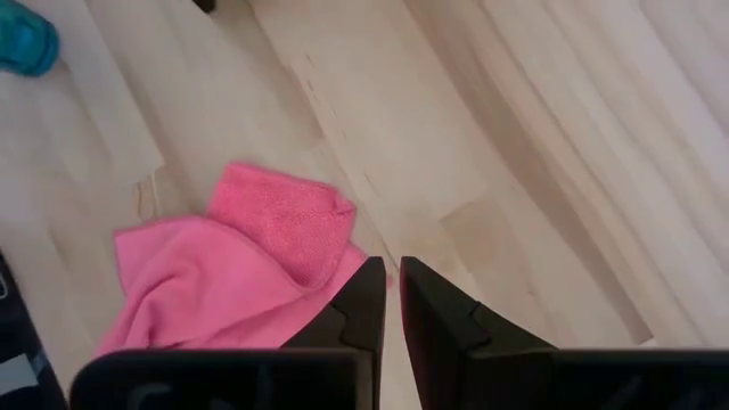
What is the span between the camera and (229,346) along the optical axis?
0.998 ft

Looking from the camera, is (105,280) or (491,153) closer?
(491,153)

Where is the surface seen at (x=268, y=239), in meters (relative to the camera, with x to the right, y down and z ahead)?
(-0.076, 0.025, 0.302)

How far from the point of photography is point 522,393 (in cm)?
4.5

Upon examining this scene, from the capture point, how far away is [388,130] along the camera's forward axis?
0.301 m

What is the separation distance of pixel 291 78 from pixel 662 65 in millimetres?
288

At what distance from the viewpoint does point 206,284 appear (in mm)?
303

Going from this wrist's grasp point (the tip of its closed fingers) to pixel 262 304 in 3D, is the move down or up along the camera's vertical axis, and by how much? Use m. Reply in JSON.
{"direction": "down", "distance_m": 0.057}

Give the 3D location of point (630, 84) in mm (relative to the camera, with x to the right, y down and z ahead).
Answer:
(202, -93, 275)

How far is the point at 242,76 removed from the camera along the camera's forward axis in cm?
32.3

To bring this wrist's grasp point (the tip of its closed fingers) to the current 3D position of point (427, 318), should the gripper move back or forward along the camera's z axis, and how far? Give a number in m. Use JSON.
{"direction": "back", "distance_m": 0.029}

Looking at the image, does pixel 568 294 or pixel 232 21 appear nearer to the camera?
pixel 568 294

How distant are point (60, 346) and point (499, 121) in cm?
44.1

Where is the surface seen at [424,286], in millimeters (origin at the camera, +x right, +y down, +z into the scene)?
(14, 18, 85)

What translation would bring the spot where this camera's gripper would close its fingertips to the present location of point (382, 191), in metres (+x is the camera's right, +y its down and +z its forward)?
(0.006, -0.032, 0.191)

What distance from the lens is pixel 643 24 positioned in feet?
0.903

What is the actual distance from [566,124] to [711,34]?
0.386ft

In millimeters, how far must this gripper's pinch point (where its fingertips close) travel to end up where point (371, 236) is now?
191

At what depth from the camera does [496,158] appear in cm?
28.8

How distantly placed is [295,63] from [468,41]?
0.144 m

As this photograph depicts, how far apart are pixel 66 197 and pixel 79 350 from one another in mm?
143

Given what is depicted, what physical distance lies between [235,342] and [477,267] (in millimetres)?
206

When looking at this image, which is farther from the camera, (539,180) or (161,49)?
(161,49)

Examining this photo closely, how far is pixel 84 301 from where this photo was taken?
340 millimetres

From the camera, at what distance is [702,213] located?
0.867 ft
